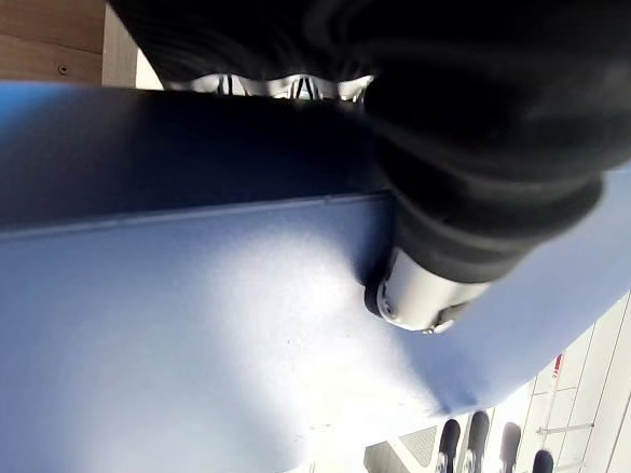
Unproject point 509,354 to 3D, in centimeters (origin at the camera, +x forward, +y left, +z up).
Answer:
(18.6, -11.2, -6.8)

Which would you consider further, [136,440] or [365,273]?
[136,440]

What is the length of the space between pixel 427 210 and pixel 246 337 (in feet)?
0.195

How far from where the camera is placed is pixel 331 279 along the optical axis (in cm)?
8.3

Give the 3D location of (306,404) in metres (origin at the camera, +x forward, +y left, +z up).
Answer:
(0.135, 0.003, -0.070)

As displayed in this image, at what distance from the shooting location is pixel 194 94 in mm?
93

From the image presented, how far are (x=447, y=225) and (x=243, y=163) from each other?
4.4 centimetres

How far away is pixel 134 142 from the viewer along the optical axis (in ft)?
0.244

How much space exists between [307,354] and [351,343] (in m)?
0.015

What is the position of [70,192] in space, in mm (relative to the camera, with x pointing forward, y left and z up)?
(62, 46, 8)

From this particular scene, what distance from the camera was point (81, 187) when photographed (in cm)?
6.3

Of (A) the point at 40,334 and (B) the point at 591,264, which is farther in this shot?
(B) the point at 591,264

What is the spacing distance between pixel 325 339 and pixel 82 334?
0.063 meters

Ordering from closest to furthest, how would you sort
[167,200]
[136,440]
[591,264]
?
[167,200], [136,440], [591,264]

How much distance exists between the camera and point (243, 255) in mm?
71

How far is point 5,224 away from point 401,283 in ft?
0.256

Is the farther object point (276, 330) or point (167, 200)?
point (276, 330)

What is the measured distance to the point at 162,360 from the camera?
8.8 centimetres

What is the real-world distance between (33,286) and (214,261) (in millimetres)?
33

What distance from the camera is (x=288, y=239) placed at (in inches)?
2.79

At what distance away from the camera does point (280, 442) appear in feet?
0.528

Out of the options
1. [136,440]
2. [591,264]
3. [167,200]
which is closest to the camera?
[167,200]

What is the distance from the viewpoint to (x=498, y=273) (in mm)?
74
